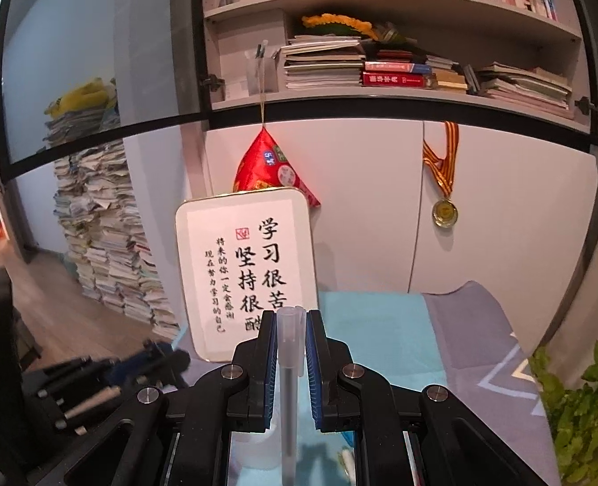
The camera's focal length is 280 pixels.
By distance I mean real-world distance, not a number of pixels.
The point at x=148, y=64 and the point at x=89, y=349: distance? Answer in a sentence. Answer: A straight line from the point at x=148, y=64 to the point at x=89, y=349 would be 125.6 cm long.
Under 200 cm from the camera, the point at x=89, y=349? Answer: yes
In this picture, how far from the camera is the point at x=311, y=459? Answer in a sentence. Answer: From the lens, the point at x=311, y=459 is about 23.9 cm away.
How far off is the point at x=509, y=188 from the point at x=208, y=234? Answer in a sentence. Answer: The distance separating the point at x=208, y=234 and the point at x=509, y=188 is roughly 62.8 cm.
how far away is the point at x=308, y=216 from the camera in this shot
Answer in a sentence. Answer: In camera coordinates, the point at x=308, y=216 has a depth of 37.6 cm.
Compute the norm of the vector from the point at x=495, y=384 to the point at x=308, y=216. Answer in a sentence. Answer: Going straight from the point at x=495, y=384 to the point at x=308, y=216 covers 37.0 cm.
